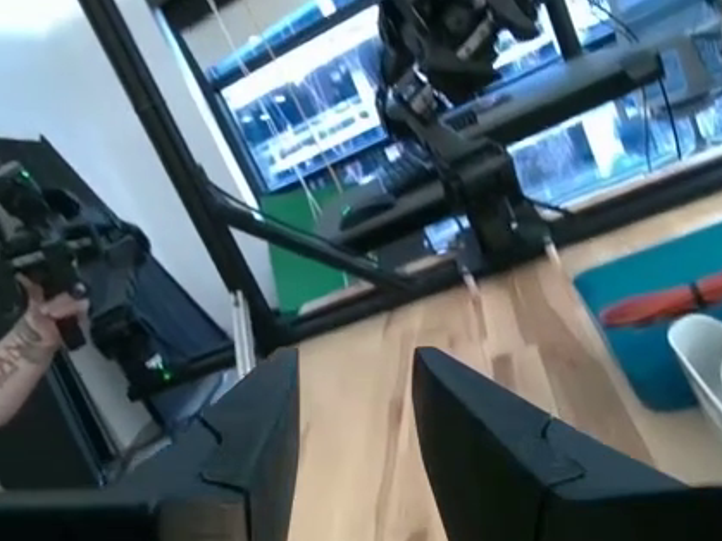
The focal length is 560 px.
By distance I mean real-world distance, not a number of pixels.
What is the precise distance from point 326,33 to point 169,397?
7.846 ft

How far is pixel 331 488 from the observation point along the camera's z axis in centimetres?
45.6

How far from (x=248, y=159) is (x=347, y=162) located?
2.170 ft

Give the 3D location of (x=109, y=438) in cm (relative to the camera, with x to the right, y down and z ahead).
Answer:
(-136.2, 91.0, 289.7)

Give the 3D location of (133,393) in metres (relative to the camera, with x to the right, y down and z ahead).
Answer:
(-0.381, 0.206, 0.903)

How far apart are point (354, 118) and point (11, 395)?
3.108m

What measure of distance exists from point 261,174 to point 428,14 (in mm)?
3286

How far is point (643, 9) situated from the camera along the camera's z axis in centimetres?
302.0

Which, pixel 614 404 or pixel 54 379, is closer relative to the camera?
pixel 614 404

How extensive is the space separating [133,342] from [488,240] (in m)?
0.577

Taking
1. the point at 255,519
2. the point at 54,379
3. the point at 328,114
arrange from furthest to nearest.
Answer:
the point at 328,114 → the point at 54,379 → the point at 255,519

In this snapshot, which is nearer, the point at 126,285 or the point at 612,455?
the point at 612,455

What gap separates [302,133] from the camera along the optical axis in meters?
3.655

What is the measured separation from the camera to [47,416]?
254.5 cm

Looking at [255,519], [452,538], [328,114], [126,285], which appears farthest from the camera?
[328,114]

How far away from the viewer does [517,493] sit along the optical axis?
6.6cm

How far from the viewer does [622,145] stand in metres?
3.214

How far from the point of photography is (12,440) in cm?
257.5

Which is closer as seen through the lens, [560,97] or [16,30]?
[560,97]

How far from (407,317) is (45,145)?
281.6cm

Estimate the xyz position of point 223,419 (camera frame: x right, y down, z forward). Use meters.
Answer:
(-0.018, 0.020, 0.073)

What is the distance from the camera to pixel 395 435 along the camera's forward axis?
492 mm

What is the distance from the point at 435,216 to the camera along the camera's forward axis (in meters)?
1.096
